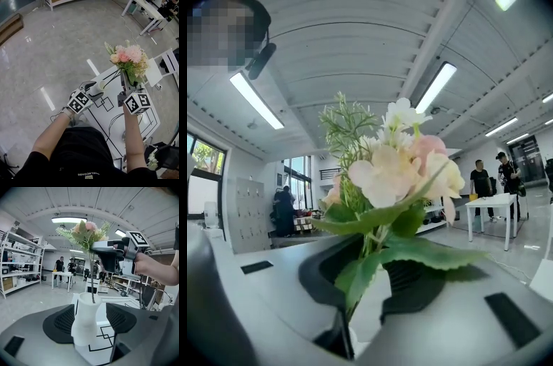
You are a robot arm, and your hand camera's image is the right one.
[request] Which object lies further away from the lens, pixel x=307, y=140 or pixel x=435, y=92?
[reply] pixel x=307, y=140
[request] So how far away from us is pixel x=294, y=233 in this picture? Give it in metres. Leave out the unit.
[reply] 2.78
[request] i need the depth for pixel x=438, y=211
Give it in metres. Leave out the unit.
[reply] 2.84
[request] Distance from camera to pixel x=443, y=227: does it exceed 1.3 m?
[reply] Yes.
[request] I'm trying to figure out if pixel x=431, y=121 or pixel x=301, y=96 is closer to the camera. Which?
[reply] pixel x=301, y=96
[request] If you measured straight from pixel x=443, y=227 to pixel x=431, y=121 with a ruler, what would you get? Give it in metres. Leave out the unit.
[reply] 2.92
